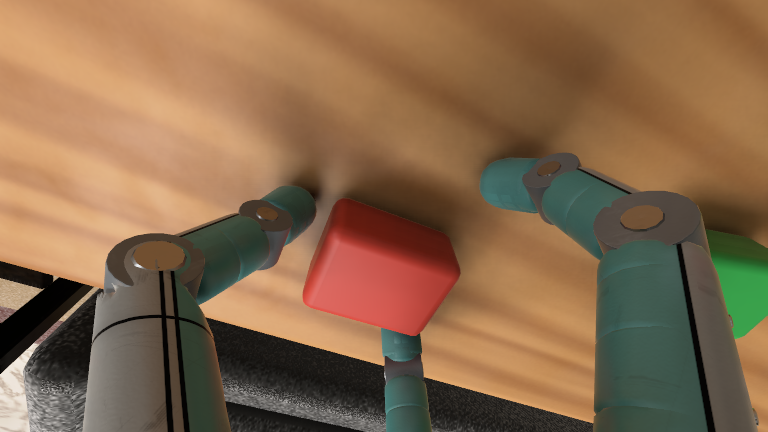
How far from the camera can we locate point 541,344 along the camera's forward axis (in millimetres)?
179

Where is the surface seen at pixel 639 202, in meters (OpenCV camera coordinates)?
(0.055, -0.003, 0.070)

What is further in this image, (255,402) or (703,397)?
(255,402)

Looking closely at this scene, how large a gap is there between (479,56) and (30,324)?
1266 mm

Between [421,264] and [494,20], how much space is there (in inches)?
3.22

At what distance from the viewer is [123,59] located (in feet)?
0.34

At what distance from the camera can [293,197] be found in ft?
0.37

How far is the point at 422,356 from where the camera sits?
0.18 m

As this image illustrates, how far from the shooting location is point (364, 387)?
86.3 centimetres

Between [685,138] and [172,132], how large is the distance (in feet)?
0.62

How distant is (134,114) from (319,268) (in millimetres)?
83

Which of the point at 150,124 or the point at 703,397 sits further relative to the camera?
the point at 150,124

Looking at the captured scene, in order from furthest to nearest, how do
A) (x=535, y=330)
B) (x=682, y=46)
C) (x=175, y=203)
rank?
1. (x=535, y=330)
2. (x=175, y=203)
3. (x=682, y=46)

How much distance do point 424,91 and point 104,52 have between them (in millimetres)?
103

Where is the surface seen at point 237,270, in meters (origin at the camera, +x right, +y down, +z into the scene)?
(-0.038, 0.014, 0.085)

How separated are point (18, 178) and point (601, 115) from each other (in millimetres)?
218

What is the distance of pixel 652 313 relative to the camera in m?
0.05

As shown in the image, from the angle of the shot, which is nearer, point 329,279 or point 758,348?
point 329,279

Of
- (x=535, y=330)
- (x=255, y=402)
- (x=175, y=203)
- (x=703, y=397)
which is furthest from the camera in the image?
(x=255, y=402)

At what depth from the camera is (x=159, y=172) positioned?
0.405 ft

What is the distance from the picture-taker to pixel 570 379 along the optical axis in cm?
19.6

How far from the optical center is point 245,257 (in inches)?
3.41

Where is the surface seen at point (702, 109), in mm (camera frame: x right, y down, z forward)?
(114, -38, 117)
